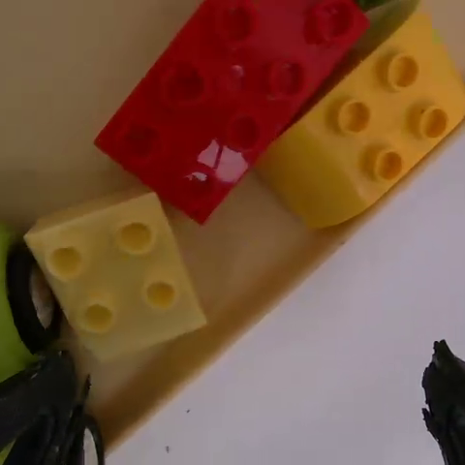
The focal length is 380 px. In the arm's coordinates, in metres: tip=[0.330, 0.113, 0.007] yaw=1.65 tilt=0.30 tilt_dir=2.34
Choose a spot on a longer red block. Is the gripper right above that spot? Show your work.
Longer red block: pixel (236, 73)
Going straight down, the gripper lands at: (228, 323)
Offset right in the picture ~ 0.001 m
Offset up in the picture ~ 0.071 m
Picture right, in the arm's axes = (cos(yaw), sin(yaw)) = (cos(1.65), sin(1.65)) = (-0.079, 0.997)
Picture up, in the arm's axes = (-sin(yaw), cos(yaw)) = (-0.997, -0.079)
Move = offset right * picture right + offset up * picture up = 0.001 * (-0.079, 0.997) + 0.071 * (-0.997, -0.079) = (-0.071, -0.005) m
Target = tip + move = (0.330, 0.113) + (-0.071, -0.005) = (0.259, 0.108) m
Distance to move = sqrt((-0.071)**2 + (-0.005)**2) = 0.071 m
Lined up (within 0.02 m)? 0.071 >= 0.02, so no
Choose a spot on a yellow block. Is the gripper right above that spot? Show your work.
Yellow block: pixel (387, 113)
Going straight down, the gripper lands at: (228, 323)
Offset right in the picture ~ 0.040 m
Offset up in the picture ~ 0.062 m
Picture right, in the arm's axes = (cos(yaw), sin(yaw)) = (cos(1.65), sin(1.65)) = (-0.079, 0.997)
Picture up, in the arm's axes = (-sin(yaw), cos(yaw)) = (-0.997, -0.079)
Move = offset right * picture right + offset up * picture up = 0.040 * (-0.079, 0.997) + 0.062 * (-0.997, -0.079) = (-0.065, 0.035) m
Target = tip + move = (0.330, 0.113) + (-0.065, 0.035) = (0.265, 0.148) m
Distance to move = sqrt((-0.065)**2 + 0.035**2) = 0.074 m
Lined up (within 0.02 m)? 0.074 >= 0.02, so no
